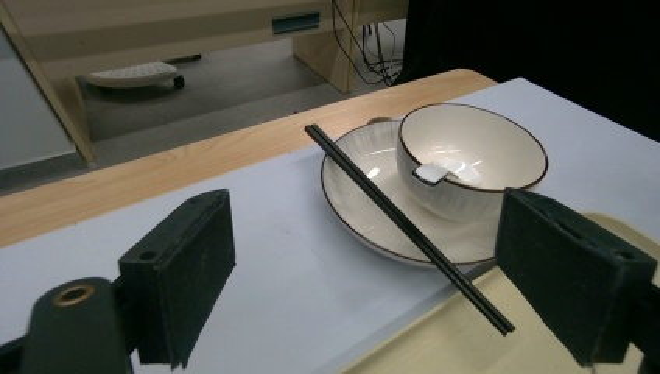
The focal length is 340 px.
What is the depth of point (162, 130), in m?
1.383
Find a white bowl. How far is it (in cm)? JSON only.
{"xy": [469, 153], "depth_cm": 30.8}
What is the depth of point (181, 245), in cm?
6.9
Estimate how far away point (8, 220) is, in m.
0.303
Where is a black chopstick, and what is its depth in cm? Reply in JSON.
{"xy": [441, 261], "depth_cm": 22.0}
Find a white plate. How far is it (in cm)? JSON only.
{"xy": [464, 239], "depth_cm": 27.6}
